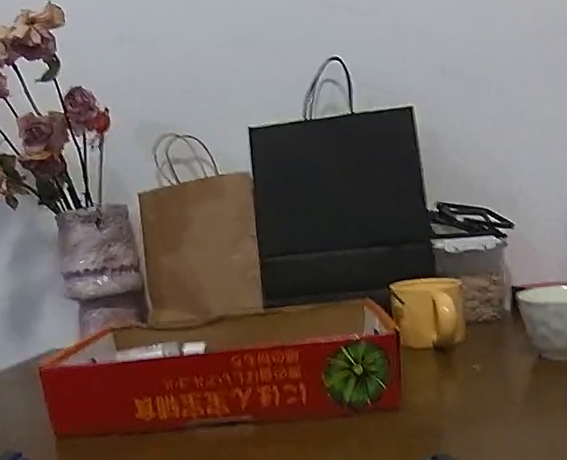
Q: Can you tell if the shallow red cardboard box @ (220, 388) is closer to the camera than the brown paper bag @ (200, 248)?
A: yes
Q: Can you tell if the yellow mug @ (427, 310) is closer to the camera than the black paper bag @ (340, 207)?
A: yes
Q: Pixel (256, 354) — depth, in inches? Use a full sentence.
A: Pixel (256, 354) lies at roughly 20.2 in from the camera.
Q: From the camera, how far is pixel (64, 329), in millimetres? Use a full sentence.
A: Measured from the camera, pixel (64, 329) is 1092 mm away.
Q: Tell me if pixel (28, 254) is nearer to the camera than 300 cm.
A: yes
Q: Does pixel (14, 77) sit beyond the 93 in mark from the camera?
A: no
